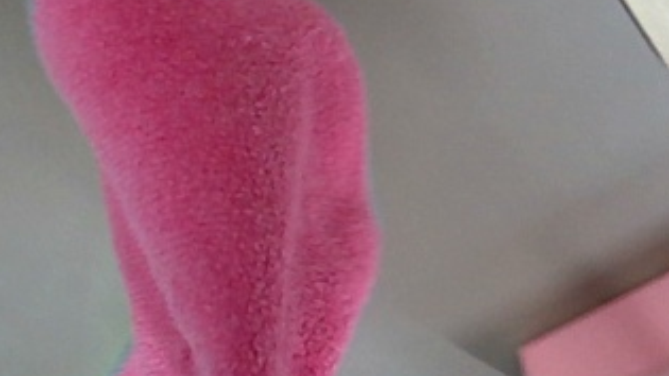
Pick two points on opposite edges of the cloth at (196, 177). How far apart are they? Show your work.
Real size ≈ 6.0 cm
Edges: (104, 193), (366, 149)
Size in the image = √((366 - 104)² + (193 - 149)²) = 266 px
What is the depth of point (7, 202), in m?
0.62
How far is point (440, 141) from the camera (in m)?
0.64
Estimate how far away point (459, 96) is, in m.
0.61
